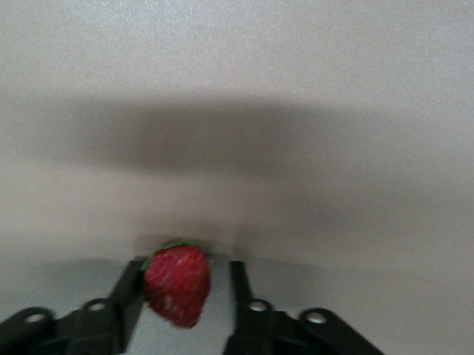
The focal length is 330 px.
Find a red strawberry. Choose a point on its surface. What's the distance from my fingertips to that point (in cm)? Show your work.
Where the fingertips would meet: at (186, 279), depth ≈ 16.4 cm
Red strawberry: at (176, 274), depth ≈ 13.7 cm
Ahead = object depth - fingertip depth = 13.7 - 16.4 = -2.7 cm
Right of the fingertips ≈ -0.2 cm
Down from the fingertips ≈ -1.3 cm
Straight-line distance = √(ahead² + right² + down²) = √((-2.7)² + (-0.2)² + (-1.3)²) = 3.0 cm
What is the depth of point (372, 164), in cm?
14.5
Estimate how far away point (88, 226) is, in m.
0.15
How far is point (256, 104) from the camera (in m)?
0.14
